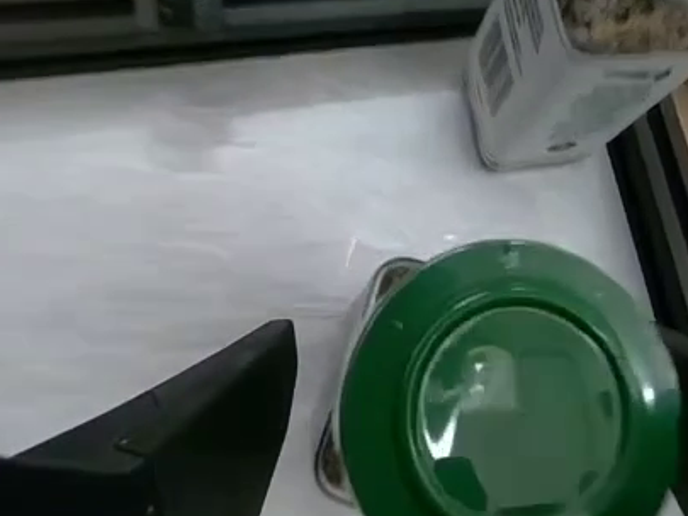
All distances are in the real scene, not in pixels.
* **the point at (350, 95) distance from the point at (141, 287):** 0.09 meters
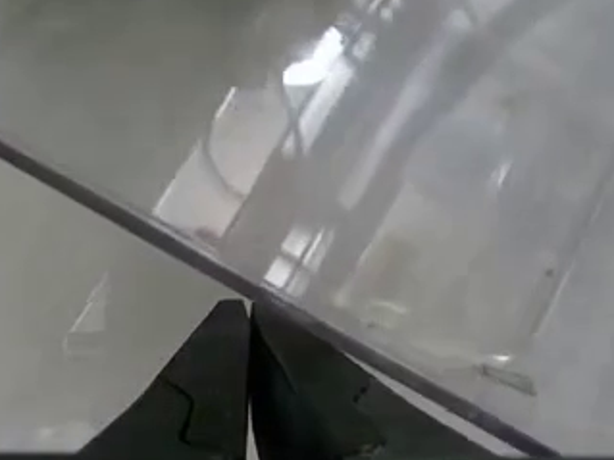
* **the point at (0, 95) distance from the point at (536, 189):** 0.17 meters
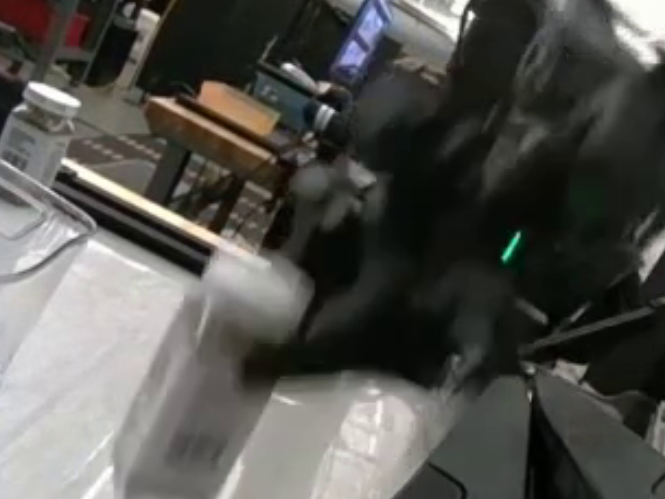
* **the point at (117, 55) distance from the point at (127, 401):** 4.24 meters
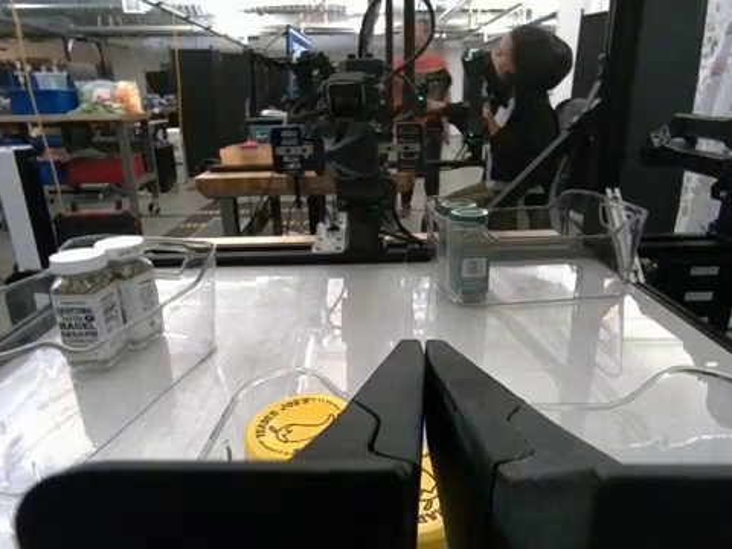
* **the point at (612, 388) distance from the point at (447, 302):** 0.23 meters
